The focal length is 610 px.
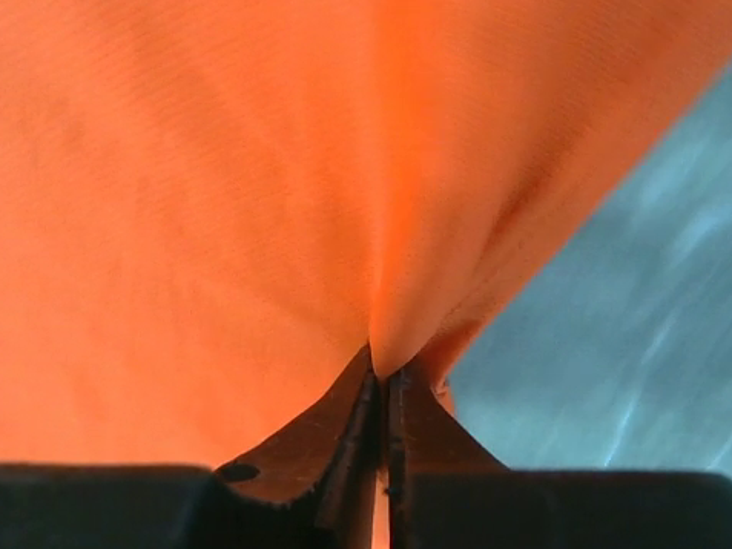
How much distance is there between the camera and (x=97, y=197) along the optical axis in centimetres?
12.8

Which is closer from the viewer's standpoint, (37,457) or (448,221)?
(448,221)

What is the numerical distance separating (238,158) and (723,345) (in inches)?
4.84

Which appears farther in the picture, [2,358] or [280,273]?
[2,358]

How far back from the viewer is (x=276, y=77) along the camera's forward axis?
0.111 meters

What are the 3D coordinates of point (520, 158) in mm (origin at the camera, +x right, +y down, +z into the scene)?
(30, -22, 114)

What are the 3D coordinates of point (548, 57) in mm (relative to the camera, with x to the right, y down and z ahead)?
(32, -38, 103)

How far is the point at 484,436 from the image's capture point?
0.168 m

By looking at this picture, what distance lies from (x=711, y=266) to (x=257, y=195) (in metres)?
0.100

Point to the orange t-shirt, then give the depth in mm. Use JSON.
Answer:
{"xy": [214, 151], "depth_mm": 121}

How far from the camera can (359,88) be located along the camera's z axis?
0.111m

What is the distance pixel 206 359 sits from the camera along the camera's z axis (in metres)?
0.156

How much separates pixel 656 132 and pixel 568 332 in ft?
0.171

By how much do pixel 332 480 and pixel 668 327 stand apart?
0.104m

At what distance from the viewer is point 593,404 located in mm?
158

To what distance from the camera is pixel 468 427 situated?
0.166 metres

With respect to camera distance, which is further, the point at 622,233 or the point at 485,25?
the point at 622,233

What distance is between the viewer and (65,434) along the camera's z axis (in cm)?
17.7
